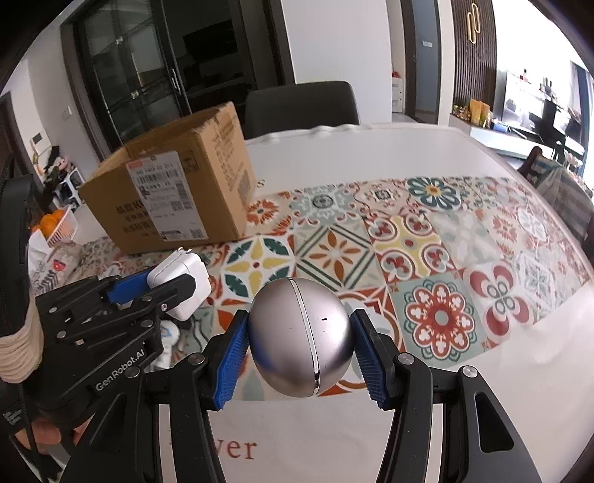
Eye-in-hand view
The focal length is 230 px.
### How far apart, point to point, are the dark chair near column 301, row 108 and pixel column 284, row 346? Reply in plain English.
The real-world distance between the dark chair near column 301, row 108 and pixel column 284, row 346 is approximately 76.0 centimeters.

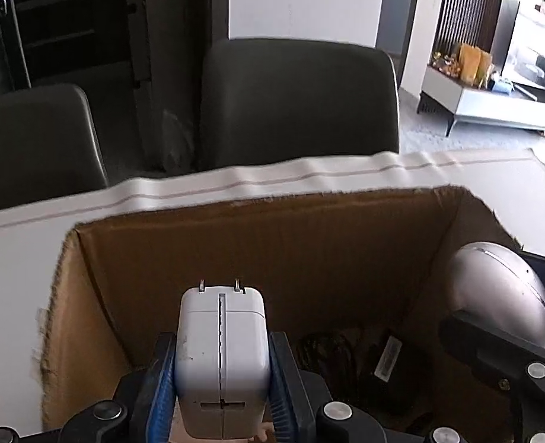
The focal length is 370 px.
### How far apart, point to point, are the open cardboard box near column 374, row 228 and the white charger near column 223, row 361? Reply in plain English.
The real-world distance between the open cardboard box near column 374, row 228 and the white charger near column 223, row 361 is approximately 13.5 centimeters.

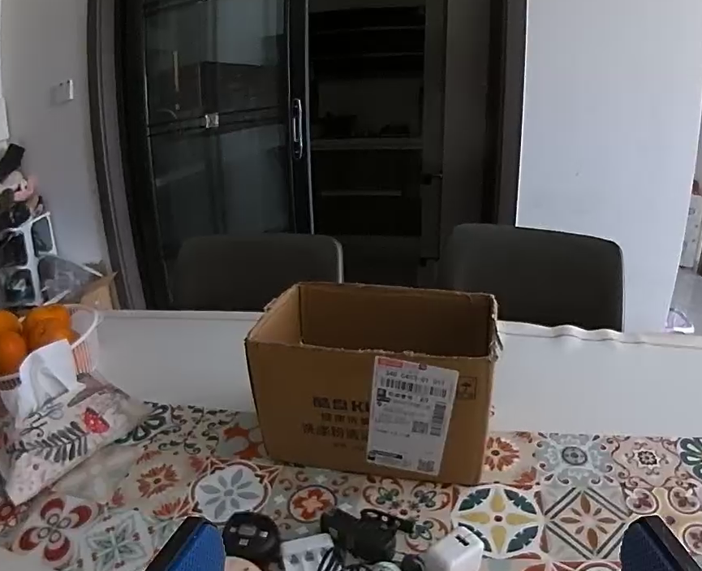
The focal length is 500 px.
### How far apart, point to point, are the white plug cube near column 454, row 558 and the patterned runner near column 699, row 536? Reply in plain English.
The real-world distance between the white plug cube near column 454, row 558 and the patterned runner near column 699, row 536 is approximately 26.6 centimeters.

